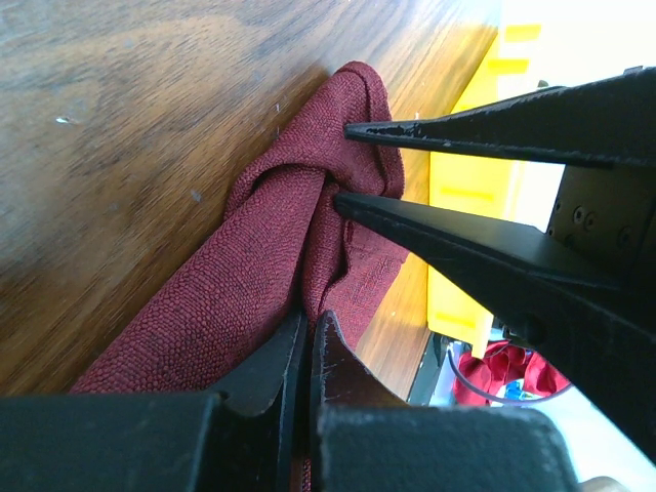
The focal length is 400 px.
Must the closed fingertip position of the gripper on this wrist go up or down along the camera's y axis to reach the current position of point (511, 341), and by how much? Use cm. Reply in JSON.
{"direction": "down", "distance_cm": 9.4}

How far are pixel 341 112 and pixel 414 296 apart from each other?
250 mm

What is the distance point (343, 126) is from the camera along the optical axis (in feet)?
0.435

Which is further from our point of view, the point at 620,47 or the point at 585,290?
the point at 620,47

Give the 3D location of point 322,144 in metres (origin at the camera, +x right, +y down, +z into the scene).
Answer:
(-0.004, -0.032, 0.123)

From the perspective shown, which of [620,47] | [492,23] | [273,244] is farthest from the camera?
[620,47]

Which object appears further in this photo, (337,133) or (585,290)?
(337,133)

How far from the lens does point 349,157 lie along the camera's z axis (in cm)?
13.8

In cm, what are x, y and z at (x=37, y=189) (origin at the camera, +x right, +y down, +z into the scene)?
(-5.2, -1.0, 6.9)

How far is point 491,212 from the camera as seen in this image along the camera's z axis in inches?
11.64

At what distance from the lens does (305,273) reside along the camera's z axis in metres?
0.133

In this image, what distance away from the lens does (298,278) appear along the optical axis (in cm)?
13.2

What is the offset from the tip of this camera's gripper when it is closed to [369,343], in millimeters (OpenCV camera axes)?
(31, 37, 109)

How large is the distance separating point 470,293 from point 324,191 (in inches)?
2.40

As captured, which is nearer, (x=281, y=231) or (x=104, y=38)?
(x=104, y=38)

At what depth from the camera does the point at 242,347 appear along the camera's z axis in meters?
0.101

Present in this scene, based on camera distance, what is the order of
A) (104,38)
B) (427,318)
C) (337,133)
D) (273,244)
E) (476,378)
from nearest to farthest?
(104,38)
(273,244)
(337,133)
(427,318)
(476,378)

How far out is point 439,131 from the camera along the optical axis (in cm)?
11.2

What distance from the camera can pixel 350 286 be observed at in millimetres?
150

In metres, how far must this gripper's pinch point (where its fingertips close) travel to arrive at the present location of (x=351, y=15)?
0.118

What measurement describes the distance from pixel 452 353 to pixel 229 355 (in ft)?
1.808

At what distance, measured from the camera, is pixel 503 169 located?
274mm

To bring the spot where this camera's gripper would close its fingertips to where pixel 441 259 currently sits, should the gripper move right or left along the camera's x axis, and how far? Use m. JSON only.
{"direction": "right", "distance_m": 0.039}

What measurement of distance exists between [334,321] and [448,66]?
0.261m

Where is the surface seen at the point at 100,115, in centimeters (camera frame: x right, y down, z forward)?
(-4.5, -2.6, 7.6)

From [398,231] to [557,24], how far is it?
1.897 feet

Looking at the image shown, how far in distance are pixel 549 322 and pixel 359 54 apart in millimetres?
132
